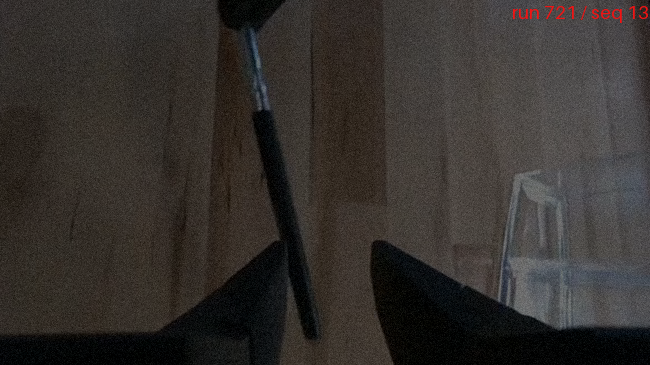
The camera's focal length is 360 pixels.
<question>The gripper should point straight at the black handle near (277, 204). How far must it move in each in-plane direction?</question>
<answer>1.9 cm to the left, 0.7 cm up</answer>
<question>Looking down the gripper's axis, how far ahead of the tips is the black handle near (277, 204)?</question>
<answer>2.2 cm</answer>
